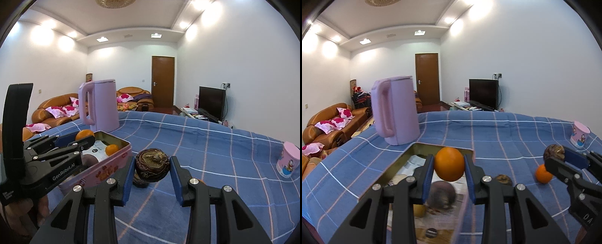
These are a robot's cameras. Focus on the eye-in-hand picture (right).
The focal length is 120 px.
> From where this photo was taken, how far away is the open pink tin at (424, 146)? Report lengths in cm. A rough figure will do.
Maybe 27 centimetres.
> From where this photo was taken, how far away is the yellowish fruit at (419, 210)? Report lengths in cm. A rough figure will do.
Maybe 13 centimetres.
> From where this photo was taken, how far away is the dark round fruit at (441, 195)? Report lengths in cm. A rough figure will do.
Maybe 14 centimetres.
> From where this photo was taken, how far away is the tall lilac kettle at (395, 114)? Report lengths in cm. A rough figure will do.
Maybe 31 centimetres.
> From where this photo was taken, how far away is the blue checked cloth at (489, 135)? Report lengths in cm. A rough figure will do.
Maybe 37 centimetres.
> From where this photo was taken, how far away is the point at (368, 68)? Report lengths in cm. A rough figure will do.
Maybe 292 centimetres.
